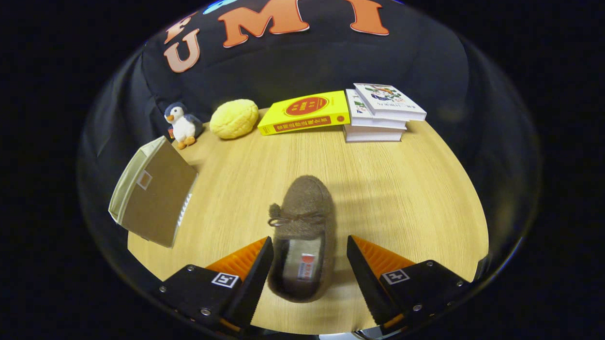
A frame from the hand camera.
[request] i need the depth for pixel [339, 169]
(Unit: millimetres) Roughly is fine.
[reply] 329 mm.
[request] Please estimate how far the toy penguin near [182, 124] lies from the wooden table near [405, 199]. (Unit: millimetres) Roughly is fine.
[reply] 792 mm.
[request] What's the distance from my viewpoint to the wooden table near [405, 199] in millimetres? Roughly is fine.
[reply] 247 mm.
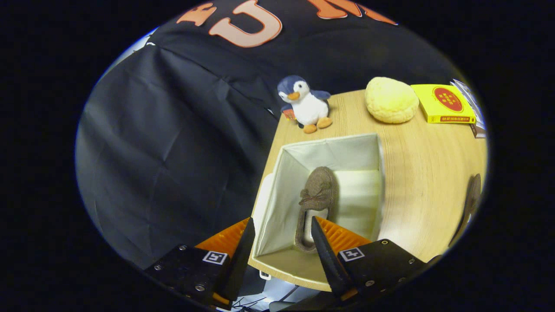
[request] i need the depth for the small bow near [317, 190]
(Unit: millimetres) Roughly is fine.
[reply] 307 mm.
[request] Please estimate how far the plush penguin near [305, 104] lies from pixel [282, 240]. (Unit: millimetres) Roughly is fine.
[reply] 448 mm.
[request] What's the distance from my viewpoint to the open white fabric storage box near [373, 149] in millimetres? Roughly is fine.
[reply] 219 mm.
